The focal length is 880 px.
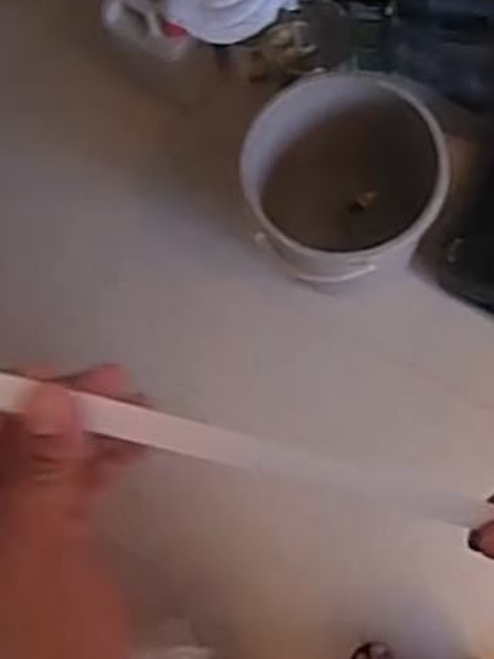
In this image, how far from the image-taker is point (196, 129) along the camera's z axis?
179.5 cm

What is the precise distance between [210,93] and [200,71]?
5.2cm

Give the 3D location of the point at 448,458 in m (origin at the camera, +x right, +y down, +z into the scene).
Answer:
(0.336, 0.209, 1.489)

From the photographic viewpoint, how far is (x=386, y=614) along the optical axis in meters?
1.545

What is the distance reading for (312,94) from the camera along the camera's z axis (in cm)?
136.7

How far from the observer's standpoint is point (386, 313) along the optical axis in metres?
1.592

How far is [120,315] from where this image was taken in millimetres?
1927

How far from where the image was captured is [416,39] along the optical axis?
1.641 meters

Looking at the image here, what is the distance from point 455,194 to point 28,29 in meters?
1.059

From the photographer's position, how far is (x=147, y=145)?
194.6 cm

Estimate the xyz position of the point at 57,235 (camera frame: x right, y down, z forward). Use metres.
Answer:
(-0.412, -0.213, 1.974)

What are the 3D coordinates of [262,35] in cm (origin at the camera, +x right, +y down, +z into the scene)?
(2.6, -52.5, 152.1)

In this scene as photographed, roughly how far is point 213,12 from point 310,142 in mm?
279

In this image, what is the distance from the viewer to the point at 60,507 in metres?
0.346

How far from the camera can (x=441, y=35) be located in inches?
64.26
